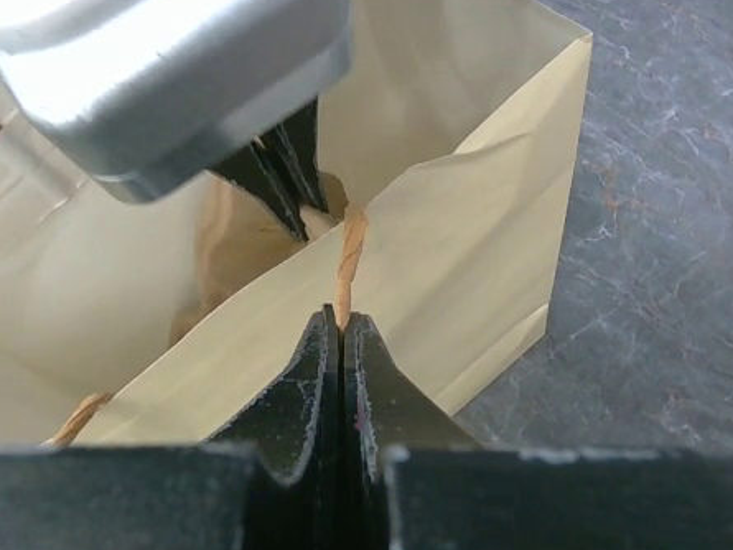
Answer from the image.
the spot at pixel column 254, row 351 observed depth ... 0.174 meters
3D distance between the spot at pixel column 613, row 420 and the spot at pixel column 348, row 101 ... 0.236 meters
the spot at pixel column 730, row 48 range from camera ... 0.448 meters
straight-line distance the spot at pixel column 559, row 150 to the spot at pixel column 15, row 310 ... 0.226 meters
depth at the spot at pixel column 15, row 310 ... 0.269 meters
